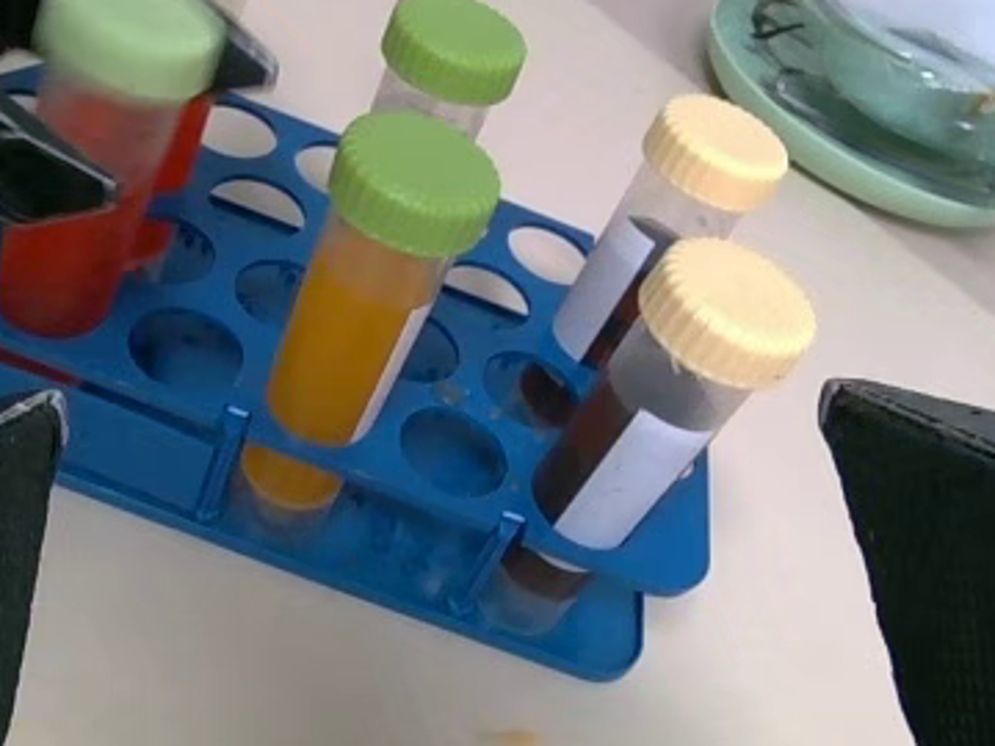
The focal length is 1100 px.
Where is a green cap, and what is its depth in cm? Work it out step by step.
Location: (415, 180)
Edges: (339, 153), (493, 215)
Apparent span = √((493 - 339)² + (215 - 153)²) = 166 px
Real span ≈ 3.3 cm
Distance = focal length × real span / apparent span = 1100 × 3.3 / 166 = 21.9 cm
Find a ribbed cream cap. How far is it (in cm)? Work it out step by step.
Location: (733, 319)
Edges: (660, 260), (794, 367)
Apparent span = √((794 - 660)² + (367 - 260)²) = 171 px
Real span ≈ 3.4 cm
Distance = focal length × real span / apparent span = 1100 × 3.4 / 171 = 21.9 cm
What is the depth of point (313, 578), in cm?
27.7
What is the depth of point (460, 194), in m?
0.217
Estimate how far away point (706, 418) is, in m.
0.232
